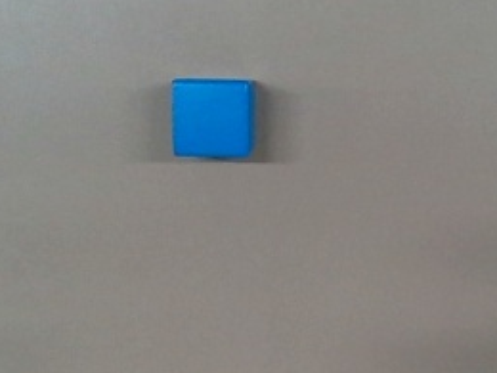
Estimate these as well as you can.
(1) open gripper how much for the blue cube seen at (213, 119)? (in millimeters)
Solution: 51 mm
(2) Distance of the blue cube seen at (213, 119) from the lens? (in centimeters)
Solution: 48 cm
